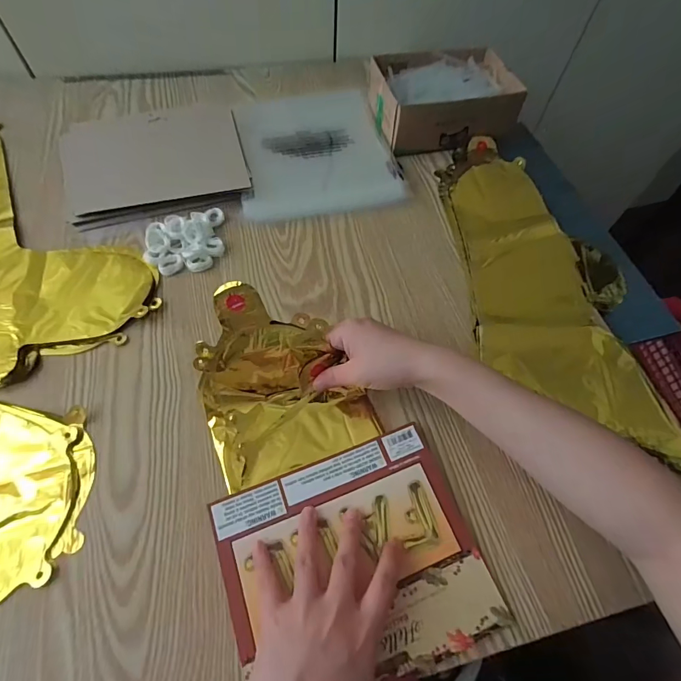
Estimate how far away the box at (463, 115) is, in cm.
56.6
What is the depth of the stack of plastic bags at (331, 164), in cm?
55.1
